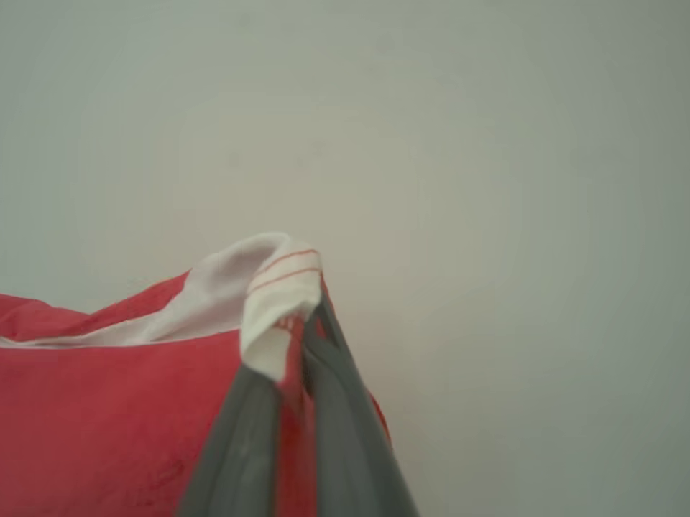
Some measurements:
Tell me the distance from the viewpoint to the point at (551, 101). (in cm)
24.9 cm
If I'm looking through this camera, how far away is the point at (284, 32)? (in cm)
27.8 cm
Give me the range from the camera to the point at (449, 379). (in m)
0.258 m
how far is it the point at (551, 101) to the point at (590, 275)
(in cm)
11.7 cm
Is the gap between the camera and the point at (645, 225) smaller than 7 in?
nope
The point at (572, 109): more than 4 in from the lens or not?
yep
